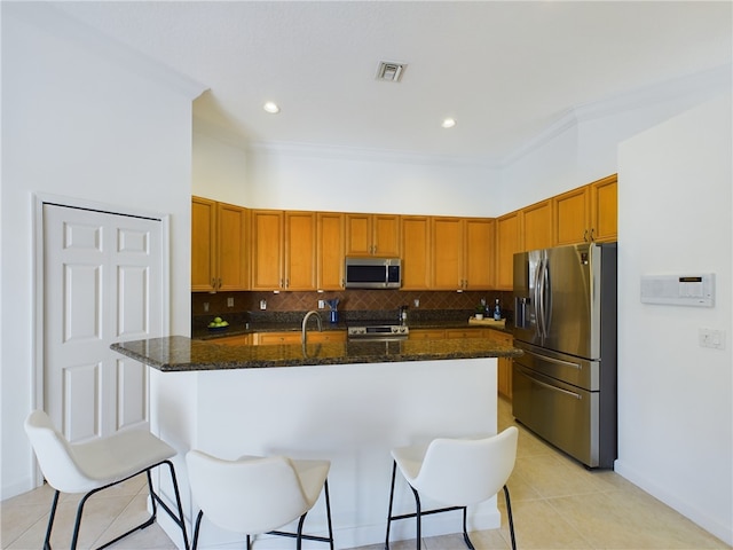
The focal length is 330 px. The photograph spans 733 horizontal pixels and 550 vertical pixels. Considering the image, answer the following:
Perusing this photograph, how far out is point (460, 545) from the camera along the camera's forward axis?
5.68 ft

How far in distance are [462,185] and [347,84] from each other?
2402mm

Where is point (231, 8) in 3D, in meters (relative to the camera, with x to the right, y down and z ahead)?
(-0.84, -1.67, 2.06)

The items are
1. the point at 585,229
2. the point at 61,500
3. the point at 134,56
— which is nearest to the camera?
the point at 61,500

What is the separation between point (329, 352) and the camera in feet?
5.48

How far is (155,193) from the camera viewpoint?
274 centimetres

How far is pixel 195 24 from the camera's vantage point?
220 centimetres

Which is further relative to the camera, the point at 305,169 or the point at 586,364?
the point at 305,169

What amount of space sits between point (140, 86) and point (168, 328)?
1.97 metres

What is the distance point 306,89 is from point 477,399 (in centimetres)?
283

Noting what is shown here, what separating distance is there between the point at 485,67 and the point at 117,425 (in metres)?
4.01

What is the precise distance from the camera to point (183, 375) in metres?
1.66

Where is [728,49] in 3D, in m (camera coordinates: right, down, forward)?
(2.63, -1.63, 2.39)

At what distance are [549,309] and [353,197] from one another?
8.85 feet

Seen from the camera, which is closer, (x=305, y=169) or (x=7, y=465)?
(x=7, y=465)

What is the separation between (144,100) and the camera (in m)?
2.66

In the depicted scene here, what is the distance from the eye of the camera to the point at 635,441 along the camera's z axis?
2.35 m

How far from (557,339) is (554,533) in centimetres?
139

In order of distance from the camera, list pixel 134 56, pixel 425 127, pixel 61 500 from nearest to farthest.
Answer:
1. pixel 61 500
2. pixel 134 56
3. pixel 425 127

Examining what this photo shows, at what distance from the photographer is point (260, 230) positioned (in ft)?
13.4

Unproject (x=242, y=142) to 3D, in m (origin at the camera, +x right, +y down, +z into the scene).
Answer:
(-1.51, -1.61, 4.01)

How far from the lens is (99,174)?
2.42 m

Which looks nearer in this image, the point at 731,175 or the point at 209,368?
the point at 209,368
